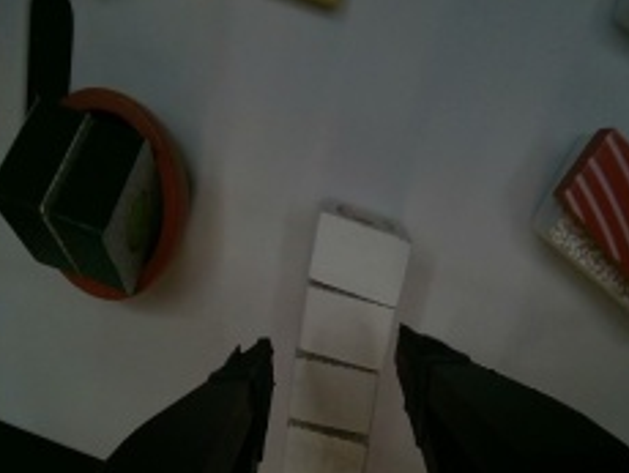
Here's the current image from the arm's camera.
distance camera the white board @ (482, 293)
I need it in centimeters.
Estimated at 20.3 cm.
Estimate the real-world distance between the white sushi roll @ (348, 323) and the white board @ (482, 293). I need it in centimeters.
They're about 6.9 cm apart.
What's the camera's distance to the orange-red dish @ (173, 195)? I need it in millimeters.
Roughly 184 mm.
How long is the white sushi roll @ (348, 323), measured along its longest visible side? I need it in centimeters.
Best guess, 3.5 cm.
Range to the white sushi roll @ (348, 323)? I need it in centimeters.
18.1 cm from the camera.
